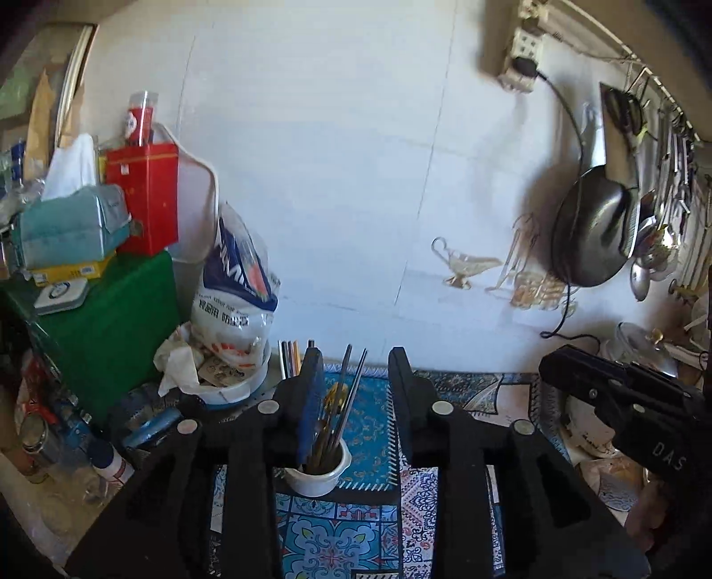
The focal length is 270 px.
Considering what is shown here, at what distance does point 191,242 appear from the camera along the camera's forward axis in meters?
0.444

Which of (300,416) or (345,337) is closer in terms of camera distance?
(300,416)

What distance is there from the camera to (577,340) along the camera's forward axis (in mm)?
491

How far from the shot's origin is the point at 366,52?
0.292 m

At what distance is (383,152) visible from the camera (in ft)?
1.200

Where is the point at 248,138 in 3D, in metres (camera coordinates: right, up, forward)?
(-0.171, 0.234, 0.361)

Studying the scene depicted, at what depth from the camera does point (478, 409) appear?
20.58 inches

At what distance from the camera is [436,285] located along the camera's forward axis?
0.457 metres

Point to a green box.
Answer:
(103, 329)

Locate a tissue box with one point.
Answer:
[66, 227]

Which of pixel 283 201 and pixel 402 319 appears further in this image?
pixel 402 319

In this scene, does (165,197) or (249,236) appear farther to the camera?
(165,197)

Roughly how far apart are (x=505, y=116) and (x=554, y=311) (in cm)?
39.1

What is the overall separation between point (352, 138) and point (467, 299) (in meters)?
0.331

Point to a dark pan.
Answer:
(596, 232)

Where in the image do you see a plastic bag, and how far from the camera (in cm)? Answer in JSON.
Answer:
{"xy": [232, 303], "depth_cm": 37.3}

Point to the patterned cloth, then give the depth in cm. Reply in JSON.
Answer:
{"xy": [369, 427], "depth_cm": 45.8}

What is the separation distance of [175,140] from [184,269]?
0.817 ft

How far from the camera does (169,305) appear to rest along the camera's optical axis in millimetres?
417

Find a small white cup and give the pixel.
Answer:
[317,472]

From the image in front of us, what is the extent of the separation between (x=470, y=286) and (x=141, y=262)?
0.567 metres

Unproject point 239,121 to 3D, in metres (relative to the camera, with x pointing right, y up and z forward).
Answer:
(-0.187, 0.262, 0.348)

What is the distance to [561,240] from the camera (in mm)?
346
